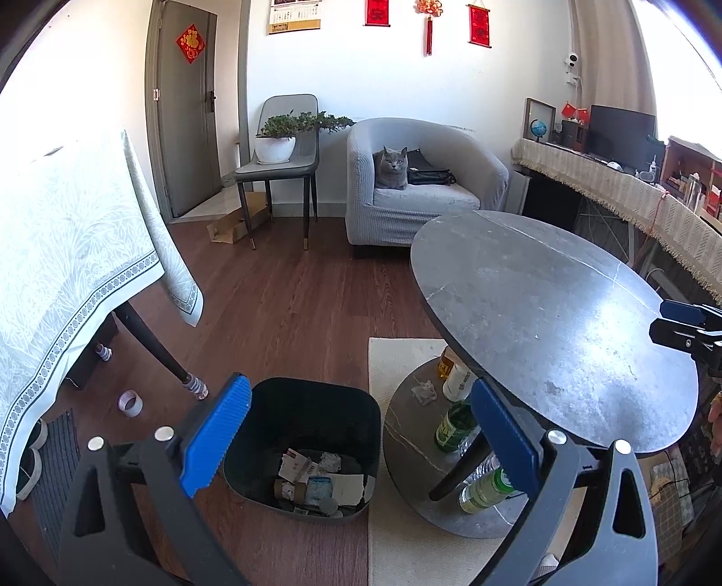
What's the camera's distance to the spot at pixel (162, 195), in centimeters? Roughly 169.6 centimeters.
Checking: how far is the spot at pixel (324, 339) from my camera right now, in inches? Maybe 35.8 inches.
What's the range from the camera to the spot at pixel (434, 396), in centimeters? Close to 58.8 centimeters.
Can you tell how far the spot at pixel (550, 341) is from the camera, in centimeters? Estimated at 20.0 centimeters.
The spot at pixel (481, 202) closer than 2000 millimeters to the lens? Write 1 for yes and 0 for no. 1
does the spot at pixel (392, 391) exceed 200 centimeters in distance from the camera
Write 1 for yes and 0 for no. 0
